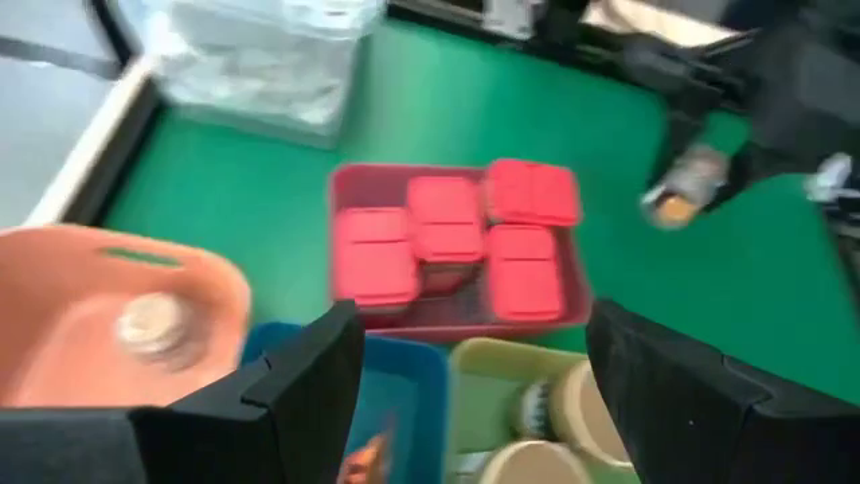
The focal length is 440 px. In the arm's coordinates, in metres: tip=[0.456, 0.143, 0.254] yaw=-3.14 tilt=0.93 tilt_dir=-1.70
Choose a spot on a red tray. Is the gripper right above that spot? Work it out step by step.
Red tray: at (352, 186)
Spot straight below the gripper: (392, 456)
Gap right in the image: about -0.046 m
Gap up in the image: about 0.165 m
Image right, in the arm's axes = (cos(yaw), sin(yaw)) = (cos(-3.14), sin(-3.14)) = (-1.000, -0.002)
Image up, in the arm's axes = (-sin(yaw), cos(yaw)) = (0.002, -1.000)
Move = gap right * image right + gap up * image up = -0.046 * (-1.000, -0.002) + 0.165 * (0.002, -1.000) = (0.046, -0.165) m
Target = tip + move = (0.456, 0.143) + (0.046, -0.165) = (0.502, -0.022) m
Distance to move = sqrt(0.046^2 + (-0.165)^2) = 0.171 m
Lined up (within 0.02 m)? 0.171 >= 0.02, so no
